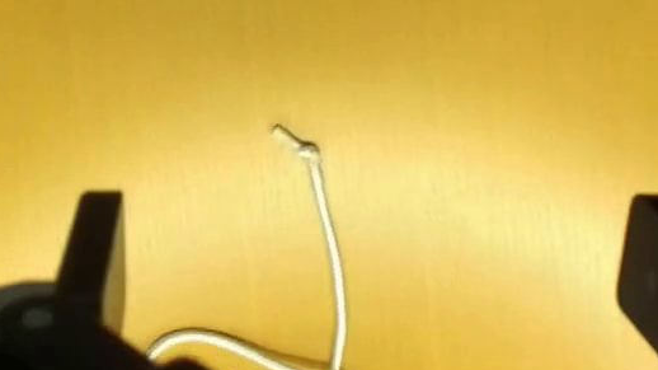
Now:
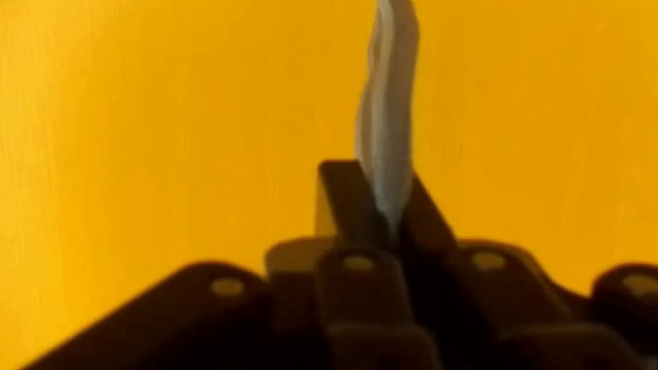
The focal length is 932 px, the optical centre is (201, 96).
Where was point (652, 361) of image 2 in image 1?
on the gripper
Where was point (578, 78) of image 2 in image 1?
out of view
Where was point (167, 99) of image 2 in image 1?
out of view
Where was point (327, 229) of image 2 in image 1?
on the gripper
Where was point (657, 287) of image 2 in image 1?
on the gripper
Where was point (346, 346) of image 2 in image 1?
on the gripper
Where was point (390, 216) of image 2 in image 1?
on the gripper
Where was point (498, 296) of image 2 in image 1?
on the gripper
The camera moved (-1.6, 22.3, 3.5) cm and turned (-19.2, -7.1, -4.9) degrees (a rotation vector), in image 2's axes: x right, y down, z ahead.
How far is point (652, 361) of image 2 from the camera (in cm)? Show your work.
In image 1: it moves with the camera, so can't triangulate
Depth ≈ 11.6 cm
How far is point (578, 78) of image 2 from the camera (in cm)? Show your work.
In image 1: out of view, so can't triangulate
Depth ≈ 61.7 cm
